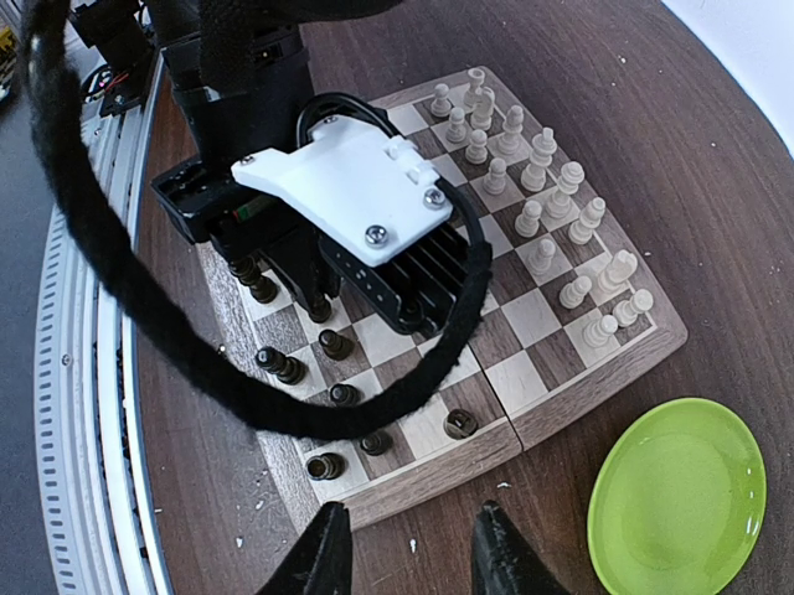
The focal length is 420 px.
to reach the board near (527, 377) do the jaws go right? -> Yep.
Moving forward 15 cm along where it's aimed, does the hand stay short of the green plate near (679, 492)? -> Nope.
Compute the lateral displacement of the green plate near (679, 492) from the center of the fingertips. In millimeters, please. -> Right 187 mm.
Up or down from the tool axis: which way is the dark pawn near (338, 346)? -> Down.
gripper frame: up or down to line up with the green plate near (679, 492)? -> Down.
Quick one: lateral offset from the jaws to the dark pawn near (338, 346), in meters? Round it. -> Left 0.04 m.
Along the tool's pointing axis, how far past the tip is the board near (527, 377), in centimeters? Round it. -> About 14 cm.
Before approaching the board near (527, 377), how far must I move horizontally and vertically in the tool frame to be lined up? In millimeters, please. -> Right 72 mm, then down 56 mm.
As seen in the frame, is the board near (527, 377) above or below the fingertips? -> Above.
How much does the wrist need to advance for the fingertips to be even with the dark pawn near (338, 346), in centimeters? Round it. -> About 15 cm.
